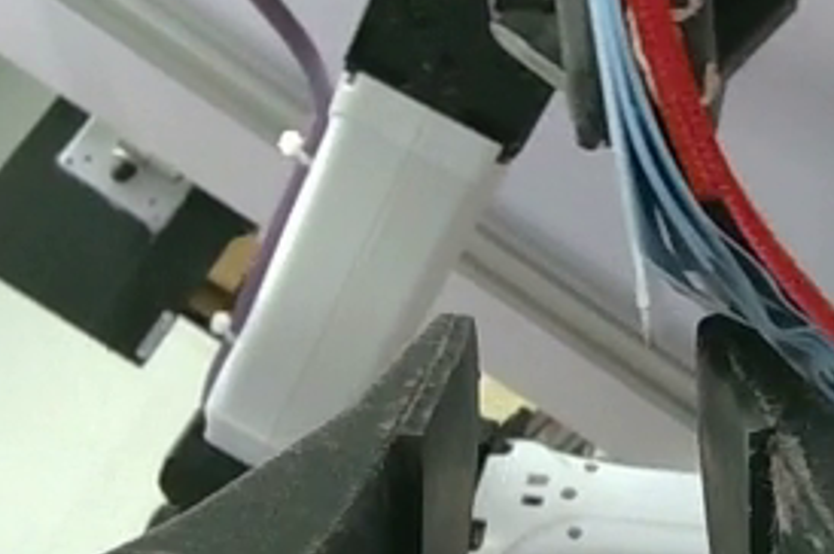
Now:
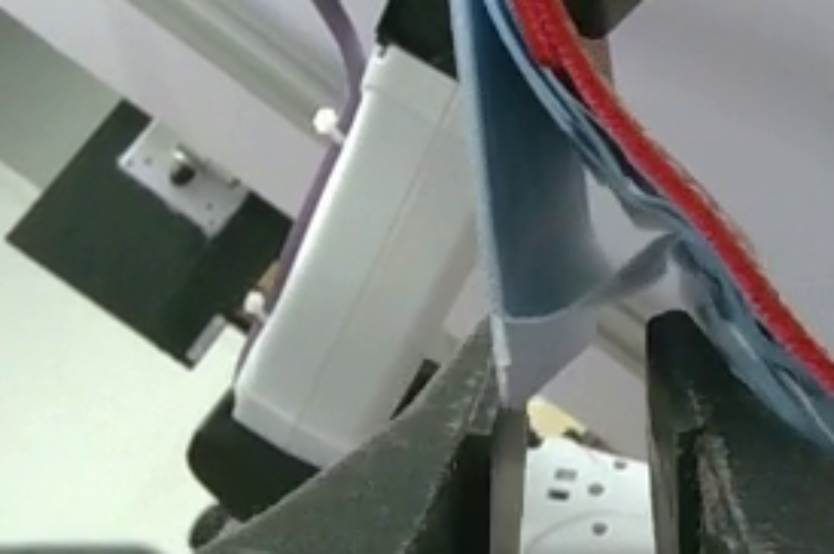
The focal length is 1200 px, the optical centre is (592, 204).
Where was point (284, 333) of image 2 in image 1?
[255, 352]
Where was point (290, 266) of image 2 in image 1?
[259, 284]
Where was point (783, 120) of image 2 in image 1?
[734, 110]
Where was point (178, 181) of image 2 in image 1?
[119, 177]
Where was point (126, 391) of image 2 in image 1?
[75, 392]
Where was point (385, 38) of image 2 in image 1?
[353, 65]
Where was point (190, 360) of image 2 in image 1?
[139, 358]
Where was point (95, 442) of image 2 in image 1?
[39, 436]
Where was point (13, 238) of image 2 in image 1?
out of view
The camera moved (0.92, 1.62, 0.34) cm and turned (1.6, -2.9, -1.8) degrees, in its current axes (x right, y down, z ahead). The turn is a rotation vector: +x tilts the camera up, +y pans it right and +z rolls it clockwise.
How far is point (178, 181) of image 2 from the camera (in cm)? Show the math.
In image 1: (119, 177)
Lens distortion: small
With the camera's turn undone = (119, 177) rotated by (-1.6, 2.9, 1.8) degrees = (189, 197)
Shift in y = 197 - 181 = 16 px
Pixels from centre = 197 - 204 = -7 px
Depth = (focal length * move down - pixels from centre * move ahead) / shift = (1200 * 1.62 - (-7) * 0.34) / 16 = (1944 - (-2.38)) / 16 = 1946.38 / 16 = 121.6 cm
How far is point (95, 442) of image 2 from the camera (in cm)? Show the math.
In image 1: (39, 436)
Lens distortion: small
With the camera's turn undone = (39, 436) rotated by (-1.6, 2.9, 1.8) degrees = (101, 449)
Shift in y = 449 - 442 = 7 px, too small to triangulate
Estimated depth ≈ 270.2 cm
